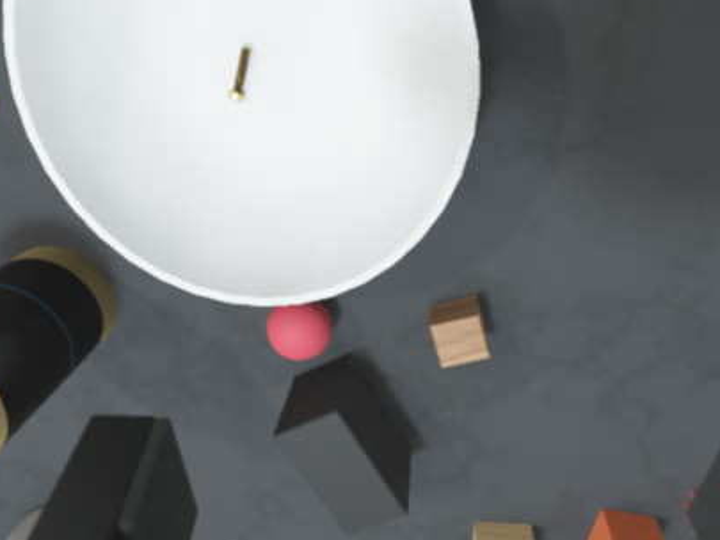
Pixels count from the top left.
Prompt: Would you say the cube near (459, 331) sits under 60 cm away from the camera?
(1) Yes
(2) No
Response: 1

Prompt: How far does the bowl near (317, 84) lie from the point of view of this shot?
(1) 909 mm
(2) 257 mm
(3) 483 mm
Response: 2

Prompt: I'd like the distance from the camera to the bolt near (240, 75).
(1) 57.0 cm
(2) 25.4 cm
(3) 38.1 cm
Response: 2

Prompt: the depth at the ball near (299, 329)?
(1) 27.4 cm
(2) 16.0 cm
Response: 1

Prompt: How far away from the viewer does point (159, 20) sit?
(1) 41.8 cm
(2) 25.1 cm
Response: 2

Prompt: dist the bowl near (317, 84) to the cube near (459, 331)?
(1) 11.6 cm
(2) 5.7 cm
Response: 1

